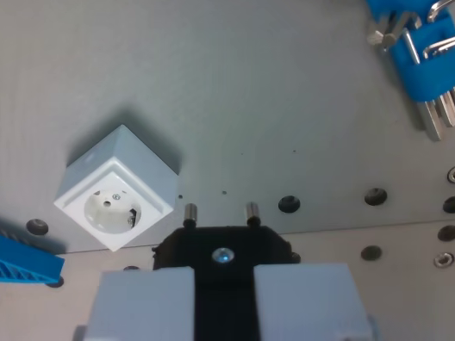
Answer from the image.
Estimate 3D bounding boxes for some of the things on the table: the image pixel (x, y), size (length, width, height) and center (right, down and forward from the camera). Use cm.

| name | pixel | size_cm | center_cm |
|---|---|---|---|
| white power socket | [117, 190] | [6.2, 6.2, 5.2] | [-8.1, 1.0, 38.8] |

